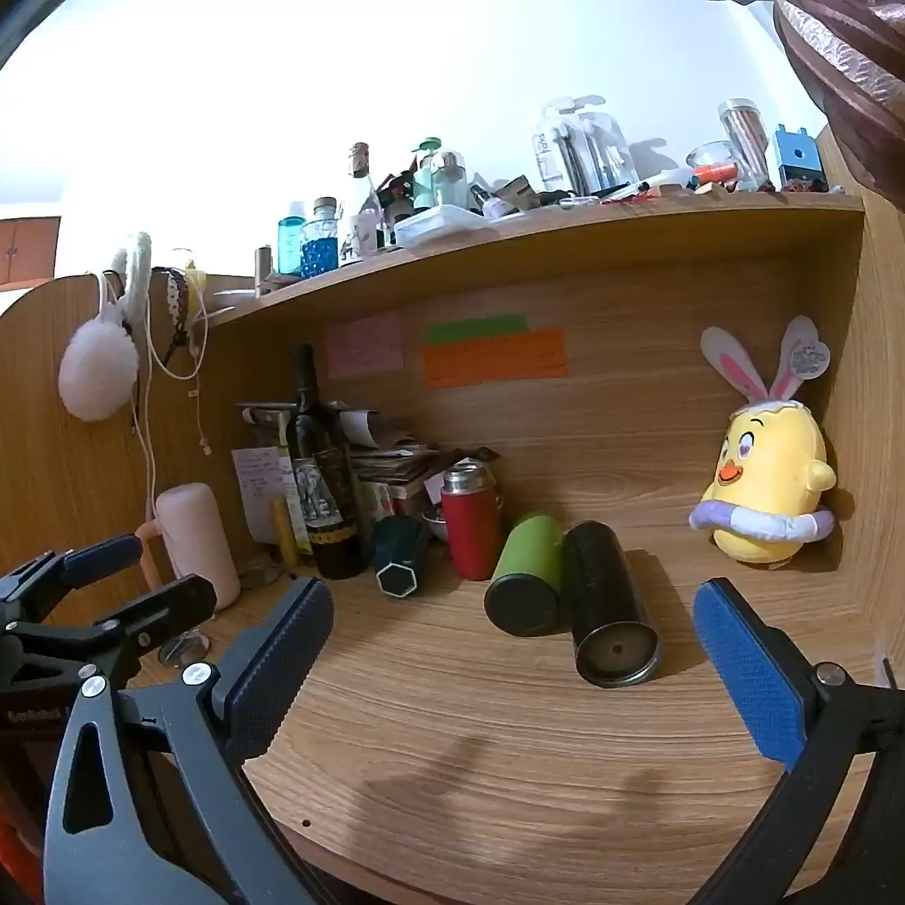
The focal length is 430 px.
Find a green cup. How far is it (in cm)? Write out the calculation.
Location: (521, 598)
Opposite edges: (492, 574), (559, 575)
Size in pixels = √((559 − 492)² + (575 − 574)²) = 67 px
Physical size ≈ 6.0 cm
Depth = focal length × physical size / size in pixels = 430 × 6.0 / 67 = 38.5 cm
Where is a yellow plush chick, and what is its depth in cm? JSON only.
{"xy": [772, 469], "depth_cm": 36.6}
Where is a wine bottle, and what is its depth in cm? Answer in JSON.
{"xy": [319, 460], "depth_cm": 47.6}
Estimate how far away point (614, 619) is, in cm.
27.9
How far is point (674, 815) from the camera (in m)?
0.166
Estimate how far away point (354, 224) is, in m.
0.389
